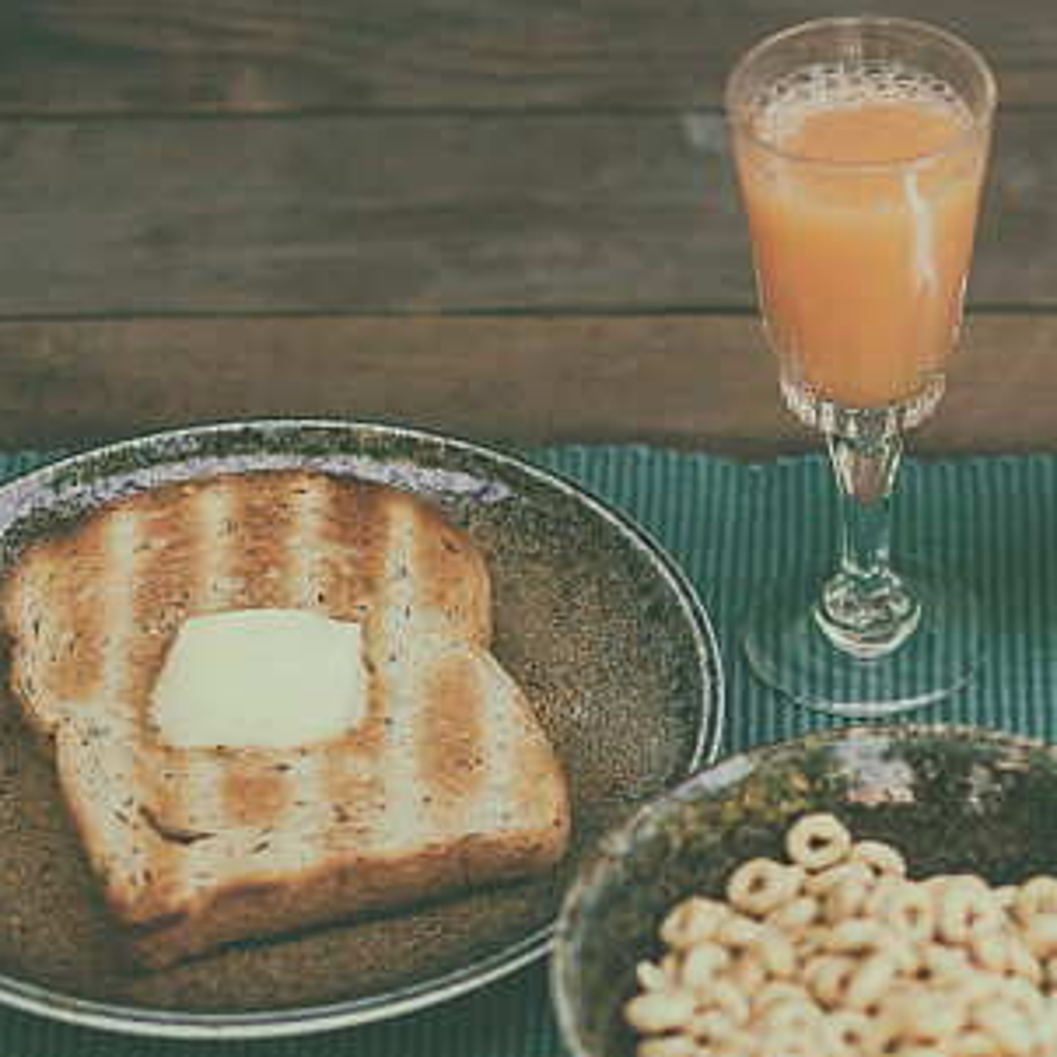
Find the depth of the stemmed glass. Use millimetres. Just the number.

765

Distance between the speckled stoneware plate located at (1, 813) and the stemmed glass located at (862, 327) please
Use millimetres. Just the number.

228

Straight-line distance, the bowl of cereal located at (911, 999) to the speckled bowl located at (932, 831)? Use millimetres. Just the number.

56

Point (617, 379) and the speckled stoneware plate located at (1, 813): which one is nearer to the camera?

speckled stoneware plate located at (1, 813)

Where along the depth axis is the speckled bowl located at (932, 831), counting from the camera? Use millimetres. Just the number.

705

